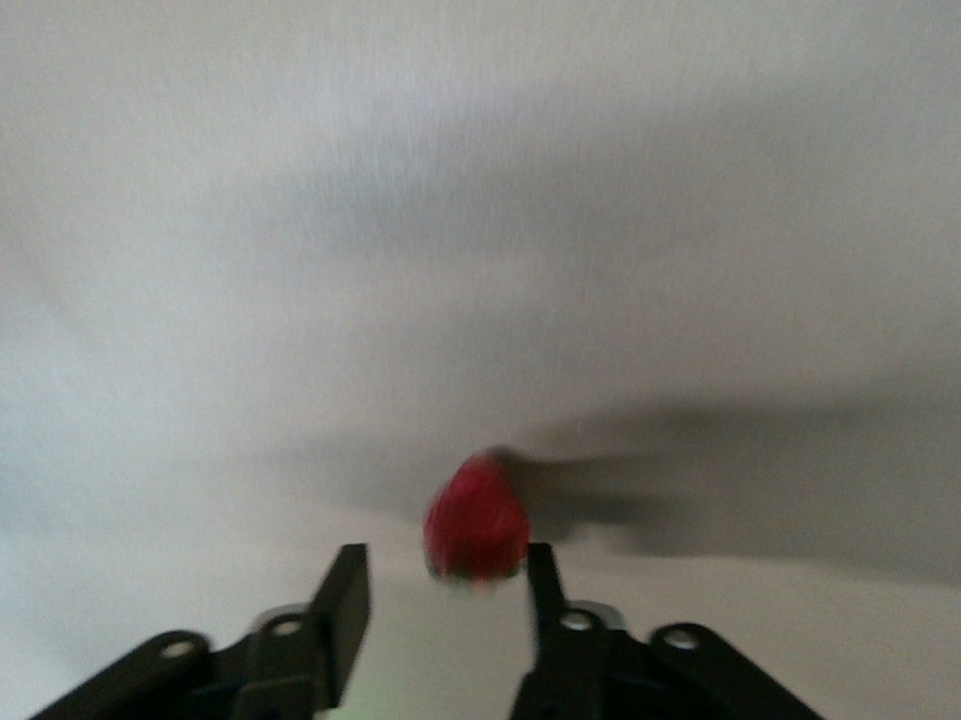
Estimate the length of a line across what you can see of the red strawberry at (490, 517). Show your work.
Real size ≈ 2.8 cm
Opposite edges: (427, 517), (526, 517)
Apparent size = 526 − 427 = 99 px
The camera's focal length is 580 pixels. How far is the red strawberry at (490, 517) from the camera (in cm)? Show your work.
Depth = focal length × real size / apparent size = 580 × 2.8 / 99 = 16.4 cm
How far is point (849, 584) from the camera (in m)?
0.152
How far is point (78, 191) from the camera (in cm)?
20.6
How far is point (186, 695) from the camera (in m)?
0.101
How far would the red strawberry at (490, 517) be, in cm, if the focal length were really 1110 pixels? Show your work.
Depth = focal length × real size / apparent size = 1110 × 2.8 / 99 = 31.4 cm
